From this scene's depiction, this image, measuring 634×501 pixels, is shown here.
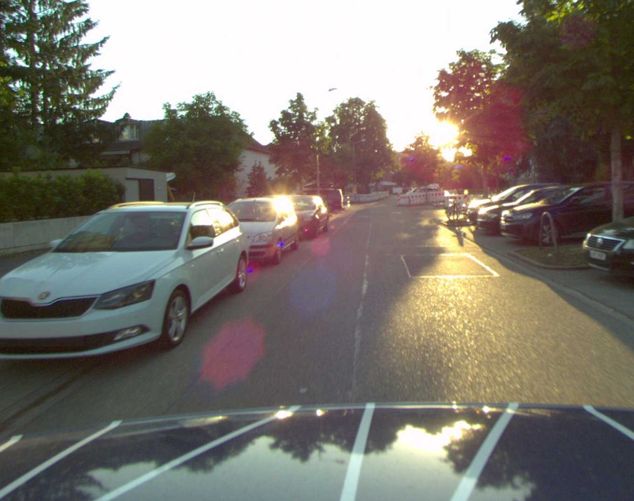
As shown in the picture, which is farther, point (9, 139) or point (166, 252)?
point (9, 139)

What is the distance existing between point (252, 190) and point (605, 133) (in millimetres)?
32386

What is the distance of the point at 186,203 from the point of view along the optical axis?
988 inches

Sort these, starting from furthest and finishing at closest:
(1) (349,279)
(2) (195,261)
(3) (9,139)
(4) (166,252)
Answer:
(3) (9,139) > (1) (349,279) > (4) (166,252) > (2) (195,261)

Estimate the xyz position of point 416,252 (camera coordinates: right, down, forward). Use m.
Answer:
(2.67, 0.05, 11.03)

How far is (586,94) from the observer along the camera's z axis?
6036mm

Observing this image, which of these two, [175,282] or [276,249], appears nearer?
[175,282]

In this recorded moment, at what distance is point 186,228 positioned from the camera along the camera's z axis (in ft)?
18.2

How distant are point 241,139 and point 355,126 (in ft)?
124

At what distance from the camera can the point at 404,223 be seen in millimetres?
19767

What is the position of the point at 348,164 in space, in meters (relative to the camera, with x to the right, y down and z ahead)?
(4.62, -11.93, 57.53)

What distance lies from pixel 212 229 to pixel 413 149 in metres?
34.5

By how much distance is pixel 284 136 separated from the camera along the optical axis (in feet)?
87.7

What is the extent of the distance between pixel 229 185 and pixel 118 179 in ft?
43.4

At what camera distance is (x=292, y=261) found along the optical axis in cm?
1092

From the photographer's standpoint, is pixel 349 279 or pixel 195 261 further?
pixel 349 279

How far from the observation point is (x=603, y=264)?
573 centimetres

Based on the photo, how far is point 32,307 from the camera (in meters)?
4.12

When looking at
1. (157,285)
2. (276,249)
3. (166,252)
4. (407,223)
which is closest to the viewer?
(157,285)

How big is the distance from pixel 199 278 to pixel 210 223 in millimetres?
1187

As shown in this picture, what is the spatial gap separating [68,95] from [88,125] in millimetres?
2694

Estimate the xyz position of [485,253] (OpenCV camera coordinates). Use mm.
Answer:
(4378, 78, 10532)

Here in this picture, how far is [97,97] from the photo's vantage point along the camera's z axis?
31.0m
